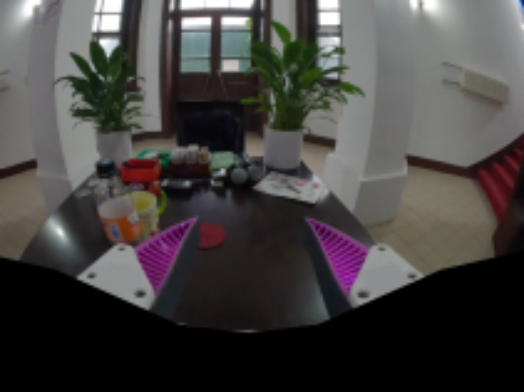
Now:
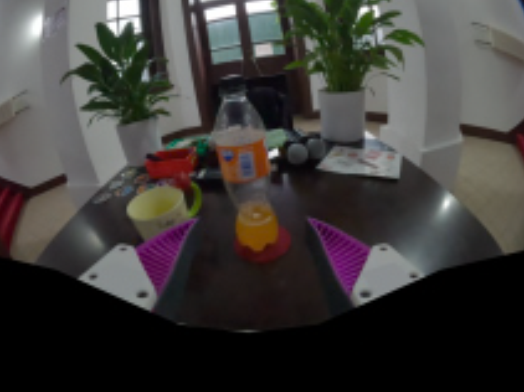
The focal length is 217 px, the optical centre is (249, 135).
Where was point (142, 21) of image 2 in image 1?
[123, 19]
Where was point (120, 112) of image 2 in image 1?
[99, 120]
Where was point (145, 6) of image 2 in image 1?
[128, 4]
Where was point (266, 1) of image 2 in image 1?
[242, 18]
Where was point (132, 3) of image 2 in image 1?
[117, 0]
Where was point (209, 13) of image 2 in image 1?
[186, 22]
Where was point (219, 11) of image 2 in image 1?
[196, 21]
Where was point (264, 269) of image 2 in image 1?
[207, 252]
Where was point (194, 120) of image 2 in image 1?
[156, 124]
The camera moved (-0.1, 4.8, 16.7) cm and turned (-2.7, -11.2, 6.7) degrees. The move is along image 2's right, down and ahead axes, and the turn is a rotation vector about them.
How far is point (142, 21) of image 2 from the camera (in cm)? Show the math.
Match in image 1: (123, 19)
Lens distortion: too large to triangulate
Depth by eye ~ 305.6 cm
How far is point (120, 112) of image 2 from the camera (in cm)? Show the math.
Match in image 1: (99, 120)
Lens distortion: too large to triangulate
Depth by eye ~ 67.6 cm
